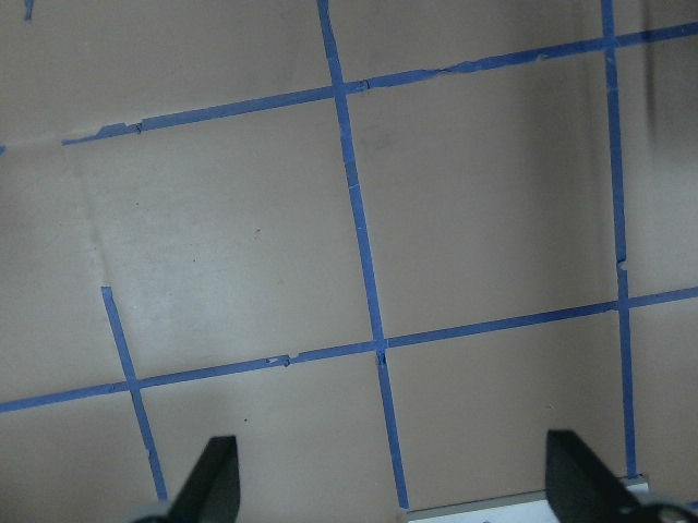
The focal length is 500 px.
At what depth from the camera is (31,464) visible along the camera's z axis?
1.693 feet

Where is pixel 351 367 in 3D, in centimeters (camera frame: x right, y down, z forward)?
(-0.3, 10.8, 49.8)

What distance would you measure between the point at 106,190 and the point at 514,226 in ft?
1.234

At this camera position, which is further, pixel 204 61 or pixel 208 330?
pixel 208 330

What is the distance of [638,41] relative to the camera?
0.438 m

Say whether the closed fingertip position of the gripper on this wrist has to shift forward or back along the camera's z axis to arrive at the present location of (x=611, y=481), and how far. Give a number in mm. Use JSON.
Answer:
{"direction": "back", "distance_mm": 44}

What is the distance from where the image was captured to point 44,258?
0.469m

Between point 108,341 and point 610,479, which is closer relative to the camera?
point 610,479

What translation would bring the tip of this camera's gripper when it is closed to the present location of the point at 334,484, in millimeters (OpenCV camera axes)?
(-32, 176, 367)

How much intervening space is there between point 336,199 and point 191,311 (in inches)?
6.91

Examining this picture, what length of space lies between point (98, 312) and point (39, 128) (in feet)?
0.573

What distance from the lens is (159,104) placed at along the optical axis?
44.2 centimetres

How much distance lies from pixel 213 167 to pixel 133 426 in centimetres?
27.5

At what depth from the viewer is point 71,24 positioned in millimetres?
427

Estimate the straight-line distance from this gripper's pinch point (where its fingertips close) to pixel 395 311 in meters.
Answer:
0.329

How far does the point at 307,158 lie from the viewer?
0.454m

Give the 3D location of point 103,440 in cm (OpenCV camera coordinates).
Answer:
(-25.6, 18.6, 51.1)

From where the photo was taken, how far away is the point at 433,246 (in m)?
0.474

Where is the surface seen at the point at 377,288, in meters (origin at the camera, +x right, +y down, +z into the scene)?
(0.022, 0.028, 0.482)

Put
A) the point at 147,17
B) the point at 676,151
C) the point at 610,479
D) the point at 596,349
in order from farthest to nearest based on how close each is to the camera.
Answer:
the point at 596,349 → the point at 676,151 → the point at 147,17 → the point at 610,479

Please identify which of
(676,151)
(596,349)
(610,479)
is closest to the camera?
(610,479)

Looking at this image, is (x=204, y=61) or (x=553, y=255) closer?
(x=204, y=61)

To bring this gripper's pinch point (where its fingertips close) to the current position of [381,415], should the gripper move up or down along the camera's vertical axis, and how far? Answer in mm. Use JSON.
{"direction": "down", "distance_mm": 99}

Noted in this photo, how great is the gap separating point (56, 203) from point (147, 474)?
0.943 ft

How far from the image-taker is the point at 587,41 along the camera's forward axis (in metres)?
0.437

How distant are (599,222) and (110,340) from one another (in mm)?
479

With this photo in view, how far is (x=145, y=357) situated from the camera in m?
0.493
